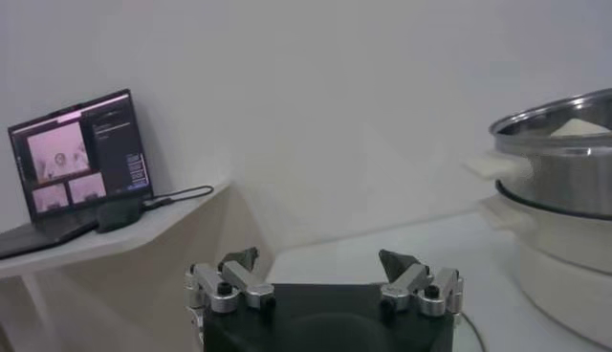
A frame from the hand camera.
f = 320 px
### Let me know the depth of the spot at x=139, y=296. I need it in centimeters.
~86.1 centimeters.

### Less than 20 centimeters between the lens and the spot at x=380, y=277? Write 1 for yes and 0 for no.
0

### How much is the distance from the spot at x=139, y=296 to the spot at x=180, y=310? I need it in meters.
~0.124 meters.

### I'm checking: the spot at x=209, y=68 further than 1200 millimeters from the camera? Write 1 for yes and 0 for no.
0

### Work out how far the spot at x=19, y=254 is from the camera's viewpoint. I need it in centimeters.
~50.0 centimeters.

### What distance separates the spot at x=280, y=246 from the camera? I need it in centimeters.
~77.3 centimeters.

